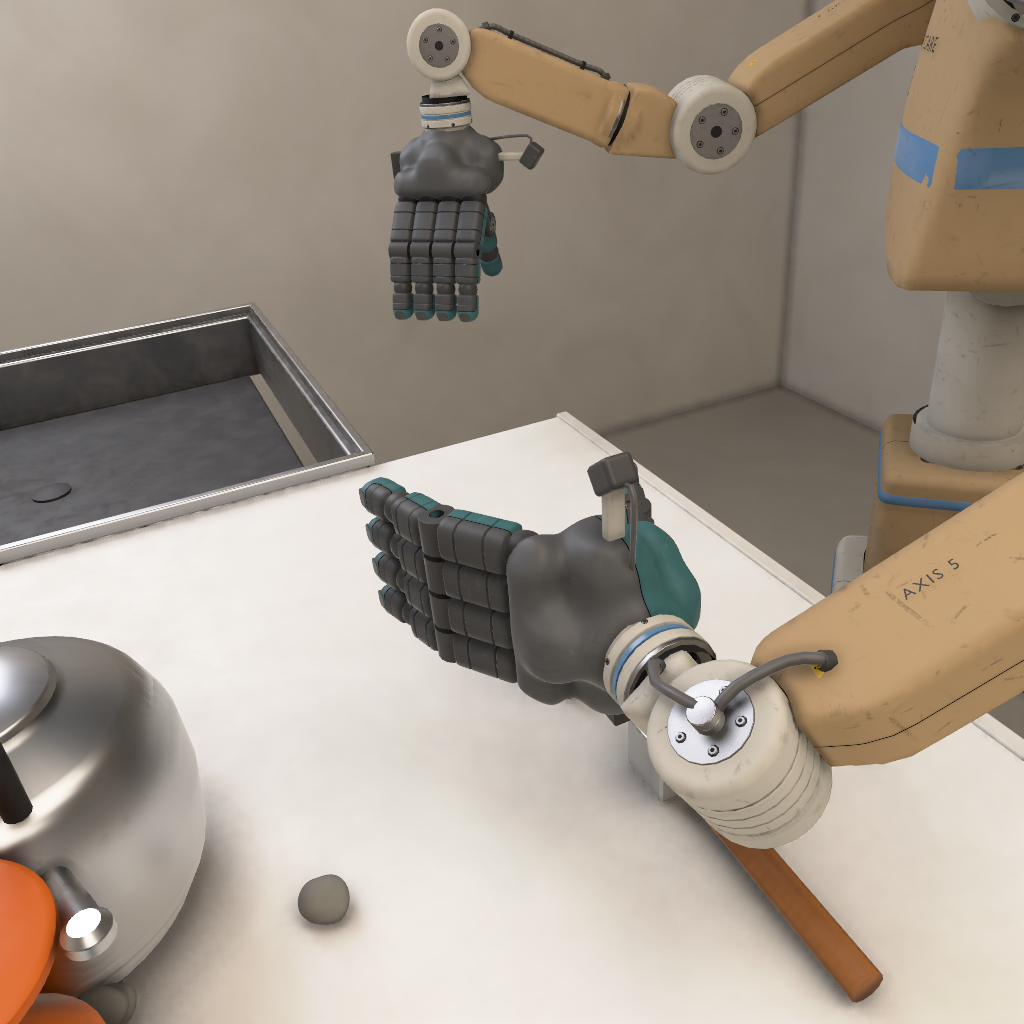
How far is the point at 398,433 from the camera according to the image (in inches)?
112.85

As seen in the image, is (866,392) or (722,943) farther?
(866,392)

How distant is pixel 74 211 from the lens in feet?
7.294

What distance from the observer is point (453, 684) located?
740 millimetres

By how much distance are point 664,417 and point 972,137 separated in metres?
2.565

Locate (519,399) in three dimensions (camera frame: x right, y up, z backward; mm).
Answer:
(25, 378, -3003)

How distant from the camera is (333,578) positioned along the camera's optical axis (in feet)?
2.929

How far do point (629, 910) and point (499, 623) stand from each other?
7.56 inches

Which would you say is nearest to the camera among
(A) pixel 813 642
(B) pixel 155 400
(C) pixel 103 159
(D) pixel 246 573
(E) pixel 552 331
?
(A) pixel 813 642

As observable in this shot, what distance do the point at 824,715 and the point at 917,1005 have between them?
0.210m

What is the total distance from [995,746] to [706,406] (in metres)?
2.801

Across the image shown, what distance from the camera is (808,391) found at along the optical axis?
3.338 m

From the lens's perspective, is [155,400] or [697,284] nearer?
[155,400]

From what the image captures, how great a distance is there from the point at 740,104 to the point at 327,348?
5.968ft

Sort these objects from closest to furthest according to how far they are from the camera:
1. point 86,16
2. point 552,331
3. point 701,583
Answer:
point 701,583 → point 86,16 → point 552,331

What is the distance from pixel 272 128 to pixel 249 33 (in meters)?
0.221

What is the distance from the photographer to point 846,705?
15.62 inches

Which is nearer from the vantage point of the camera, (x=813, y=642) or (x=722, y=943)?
(x=813, y=642)

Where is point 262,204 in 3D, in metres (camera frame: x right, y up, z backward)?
(-0.671, 0.827, -2.401)

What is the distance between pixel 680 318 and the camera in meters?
3.140

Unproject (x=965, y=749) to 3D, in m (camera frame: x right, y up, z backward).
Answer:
(0.323, -0.169, -0.637)

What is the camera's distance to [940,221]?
779 millimetres

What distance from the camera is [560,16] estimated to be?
8.268ft
